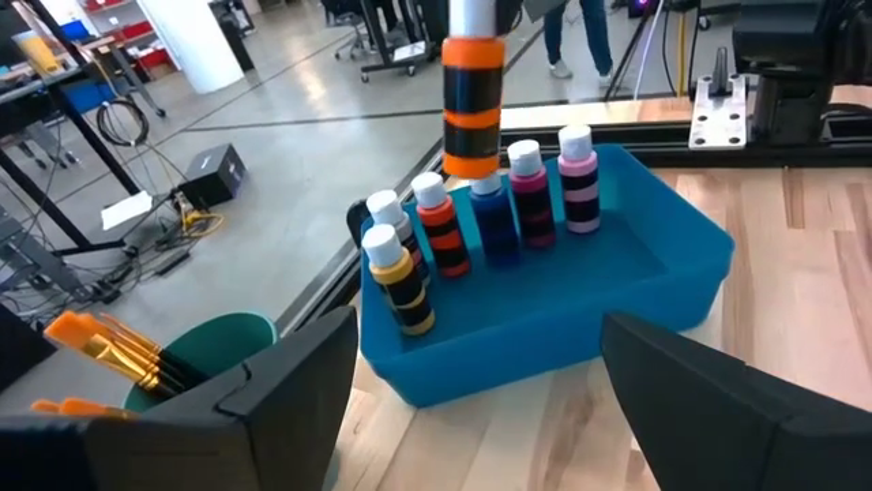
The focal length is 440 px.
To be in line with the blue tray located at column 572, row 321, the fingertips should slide 7.5 cm to the right.
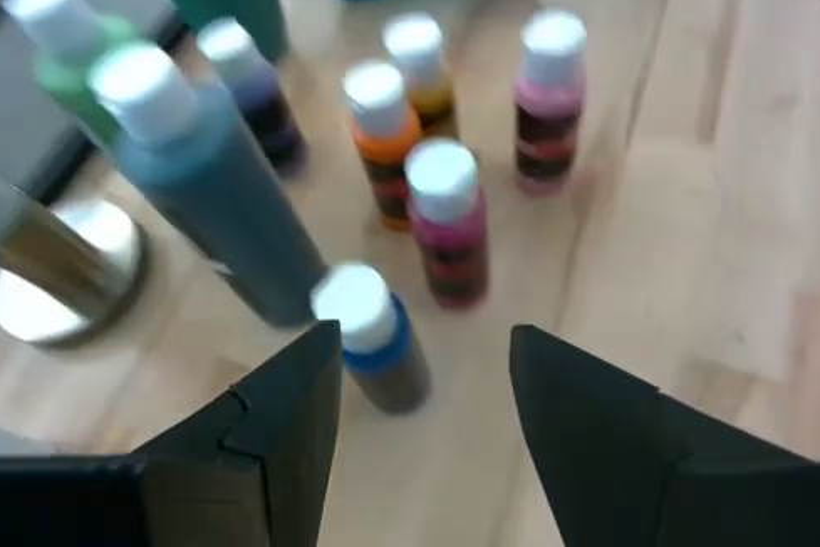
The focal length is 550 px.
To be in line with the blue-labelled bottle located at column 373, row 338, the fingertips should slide 1.2 cm to the left.
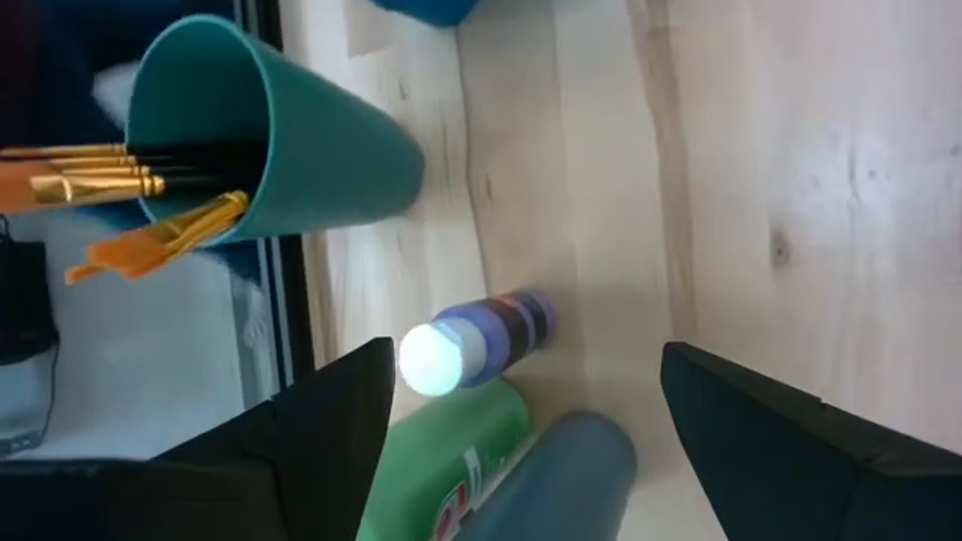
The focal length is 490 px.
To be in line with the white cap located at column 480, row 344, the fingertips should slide 1.2 cm to the left.
